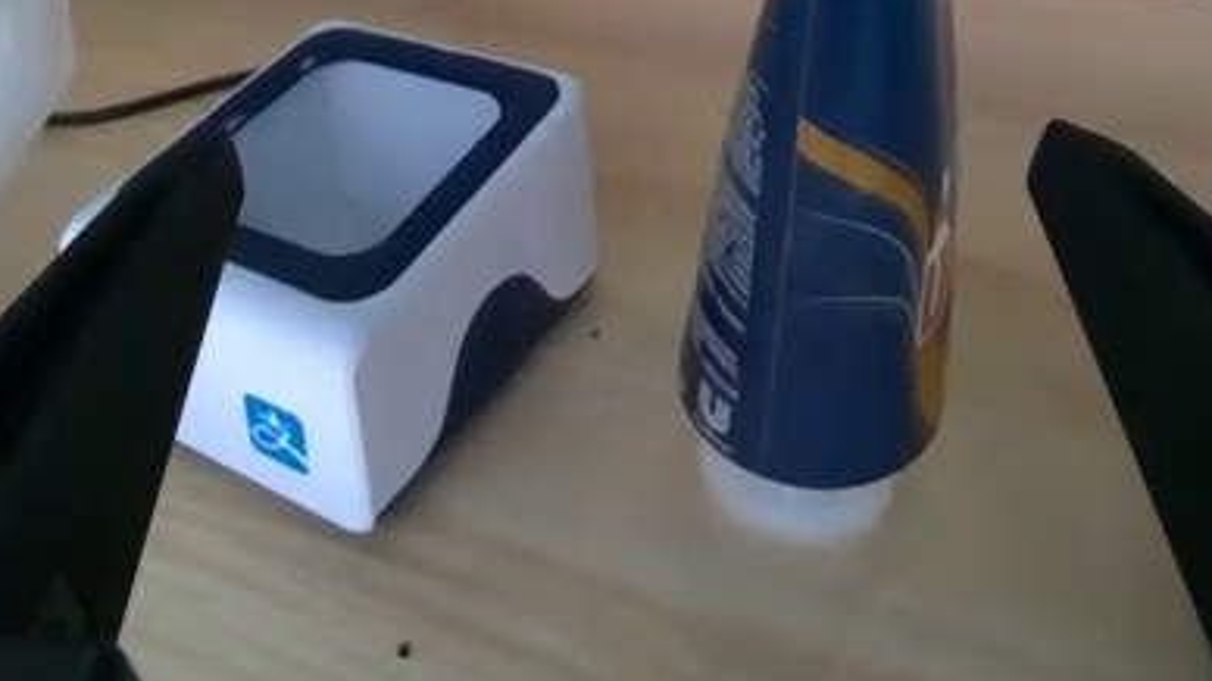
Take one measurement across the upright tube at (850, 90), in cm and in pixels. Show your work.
True size ≈ 3.2 cm
Edges: (740, 81), (955, 99)
Size in the image = sqrt((955 - 740)^2 + (99 - 81)^2) = 216 px
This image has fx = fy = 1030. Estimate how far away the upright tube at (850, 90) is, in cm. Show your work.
Distance from the camera = focal length * true size / size in the image = 1030 * 3.2 / 216 = 15.3 cm
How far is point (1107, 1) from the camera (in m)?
0.422
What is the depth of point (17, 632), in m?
0.070
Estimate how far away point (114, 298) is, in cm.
8.9
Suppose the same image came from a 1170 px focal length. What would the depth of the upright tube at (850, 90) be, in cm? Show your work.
Distance from the camera = focal length * true size / size in the image = 1170 * 3.2 / 216 = 17.3 cm
